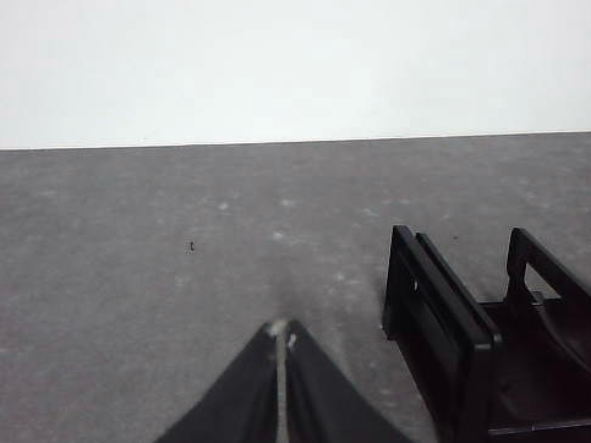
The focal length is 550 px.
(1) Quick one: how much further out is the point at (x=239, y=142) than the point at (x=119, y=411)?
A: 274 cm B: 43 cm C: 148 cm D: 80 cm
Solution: B
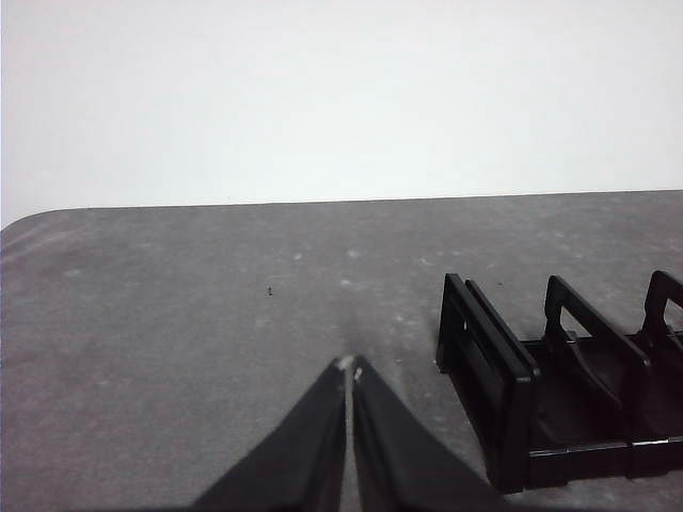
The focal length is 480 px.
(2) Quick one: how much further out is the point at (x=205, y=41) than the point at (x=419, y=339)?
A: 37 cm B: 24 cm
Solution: B
